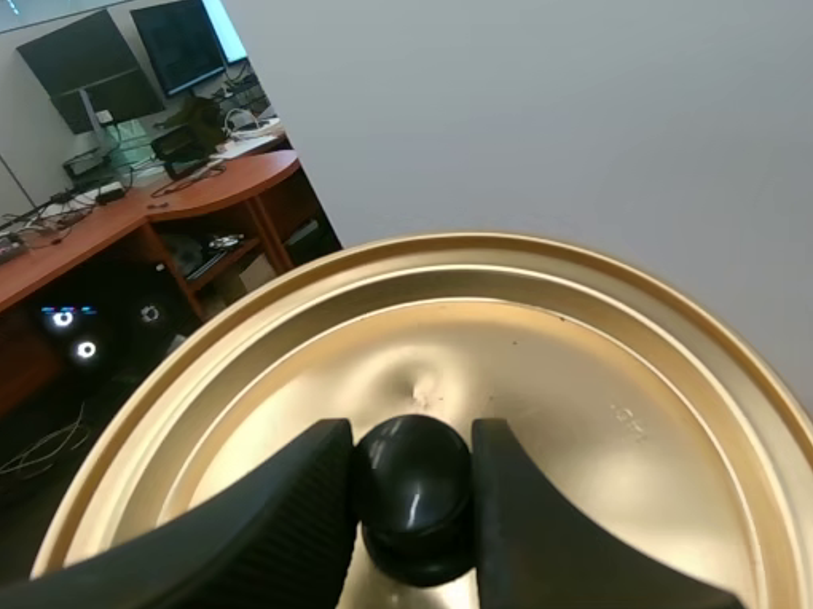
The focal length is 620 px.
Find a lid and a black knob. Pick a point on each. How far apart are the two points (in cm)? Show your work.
Lid: pixel (628, 388), depth: about 15.3 cm
Black knob: pixel (413, 502), depth: about 10.5 cm
Offset in the image plane: about 4.9 cm
Depth offset = 15.3 - 10.5 = 4.8 cm
Straight-line distance = sqrt(offset in the image plane^2 + depth offset^2) = sqrt(4.9^2 + 4.8^2) = 6.9 cm
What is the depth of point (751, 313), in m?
0.471
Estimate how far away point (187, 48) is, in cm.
257.8
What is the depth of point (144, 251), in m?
1.932
